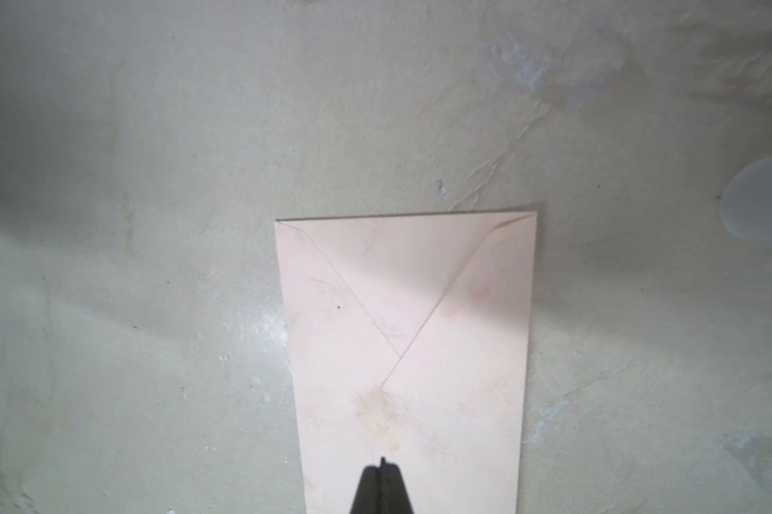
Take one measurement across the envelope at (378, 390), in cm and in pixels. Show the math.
Real size ≈ 11.2 cm
Opposite edges: (294, 390), (523, 390)
Size in the image = 523 - 294 = 229 px
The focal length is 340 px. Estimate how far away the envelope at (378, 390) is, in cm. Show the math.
Distance = focal length * real size / size in the image = 340 * 11.2 / 229 = 16.6 cm
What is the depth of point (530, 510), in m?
0.166
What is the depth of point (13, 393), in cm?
23.2
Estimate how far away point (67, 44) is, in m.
0.159
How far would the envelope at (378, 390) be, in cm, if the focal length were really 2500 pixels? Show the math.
Distance = focal length * real size / size in the image = 2500 * 11.2 / 229 = 122.3 cm
